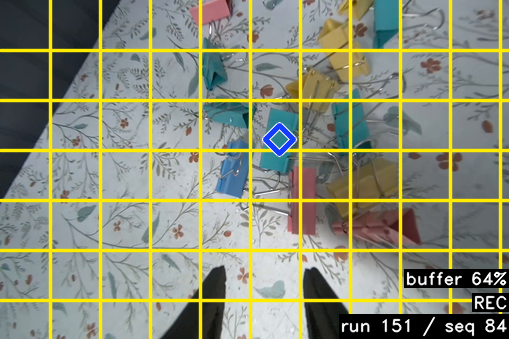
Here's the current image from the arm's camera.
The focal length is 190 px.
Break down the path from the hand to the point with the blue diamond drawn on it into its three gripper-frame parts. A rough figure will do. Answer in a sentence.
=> The point with the blue diamond drawn on it is 1 cm right, 3 cm up and 11 cm forward.
